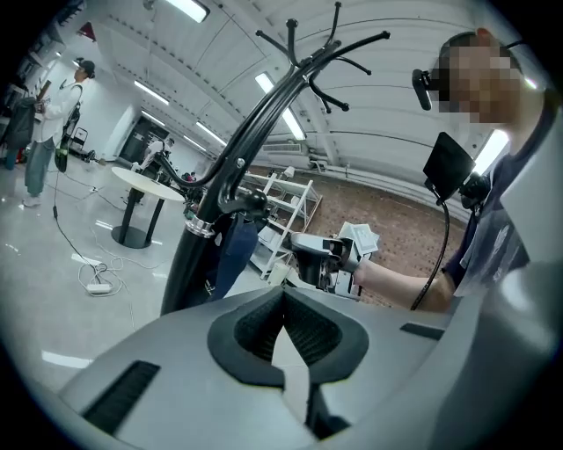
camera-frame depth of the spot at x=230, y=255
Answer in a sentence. The camera's distance to the spot at x=230, y=255 comes out to 0.24 meters.
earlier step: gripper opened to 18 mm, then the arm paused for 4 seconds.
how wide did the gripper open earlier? 18 mm
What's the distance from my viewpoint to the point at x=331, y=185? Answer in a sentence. The estimated depth of the point at x=331, y=185 from the camera is 2.78 meters.
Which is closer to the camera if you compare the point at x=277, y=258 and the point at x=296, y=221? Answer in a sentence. Checking the point at x=277, y=258 against the point at x=296, y=221, the one with less depth is the point at x=277, y=258.
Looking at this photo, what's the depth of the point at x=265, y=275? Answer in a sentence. In camera coordinates, the point at x=265, y=275 has a depth of 2.32 meters.
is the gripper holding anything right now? no, there doesn't seem to be anything held between its dark ribbed jaws.
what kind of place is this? it's a big indoor workspace with a shiny light floor, a white ceiling and a brick wall.
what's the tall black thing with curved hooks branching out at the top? it's a coat rack.
